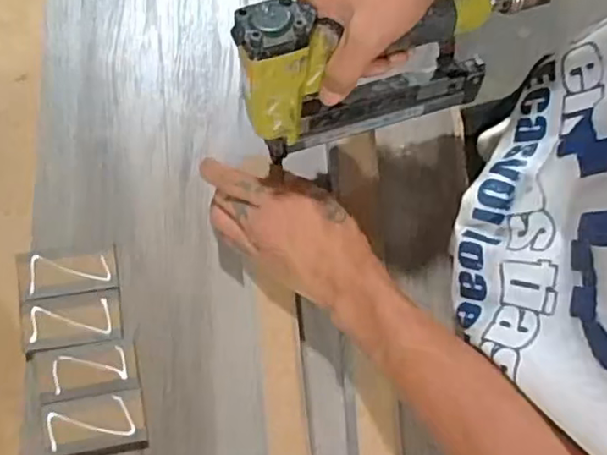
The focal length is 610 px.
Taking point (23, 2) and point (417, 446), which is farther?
point (23, 2)

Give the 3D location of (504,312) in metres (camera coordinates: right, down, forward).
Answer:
(0.129, 0.054, 0.403)

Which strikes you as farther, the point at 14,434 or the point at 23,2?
the point at 23,2

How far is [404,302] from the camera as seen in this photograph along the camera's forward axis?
1.383 feet

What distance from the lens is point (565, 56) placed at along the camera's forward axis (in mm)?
418

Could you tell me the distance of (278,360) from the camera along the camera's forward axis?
18.84 inches

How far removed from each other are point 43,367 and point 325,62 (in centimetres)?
32.0

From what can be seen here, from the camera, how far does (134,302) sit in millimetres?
490

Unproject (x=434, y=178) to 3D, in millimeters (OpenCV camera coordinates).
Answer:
(113, -44, 539)

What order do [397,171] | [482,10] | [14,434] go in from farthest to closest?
[397,171] → [14,434] → [482,10]

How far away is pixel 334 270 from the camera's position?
1.445 feet

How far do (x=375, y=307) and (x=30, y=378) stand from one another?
278 mm

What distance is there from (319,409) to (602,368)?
0.715ft

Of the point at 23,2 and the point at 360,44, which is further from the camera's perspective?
the point at 23,2

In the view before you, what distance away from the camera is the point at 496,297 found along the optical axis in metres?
0.41

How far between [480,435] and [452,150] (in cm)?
26.8

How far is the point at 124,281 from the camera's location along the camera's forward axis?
492 millimetres

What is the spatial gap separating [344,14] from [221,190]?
0.526ft

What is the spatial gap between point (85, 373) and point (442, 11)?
37.4 cm

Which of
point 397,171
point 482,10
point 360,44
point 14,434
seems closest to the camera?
point 360,44

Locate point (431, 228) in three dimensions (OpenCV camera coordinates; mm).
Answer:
(106, 1, 520)

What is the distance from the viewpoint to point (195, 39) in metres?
0.55

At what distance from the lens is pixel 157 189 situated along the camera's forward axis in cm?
51.8
